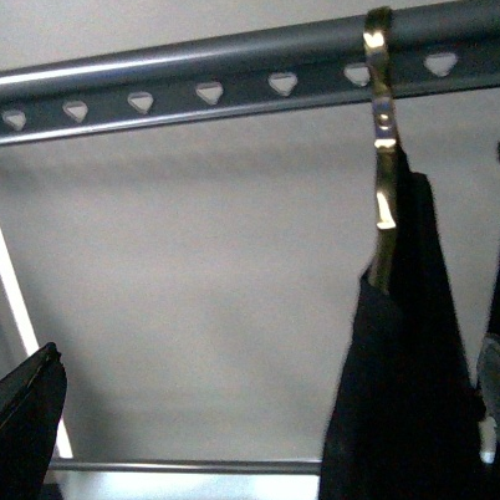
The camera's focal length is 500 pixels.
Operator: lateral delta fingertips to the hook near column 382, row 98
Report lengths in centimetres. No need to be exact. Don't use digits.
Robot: Ten centimetres right.
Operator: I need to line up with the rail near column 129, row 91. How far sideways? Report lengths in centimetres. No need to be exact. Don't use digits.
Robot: Seven centimetres left.
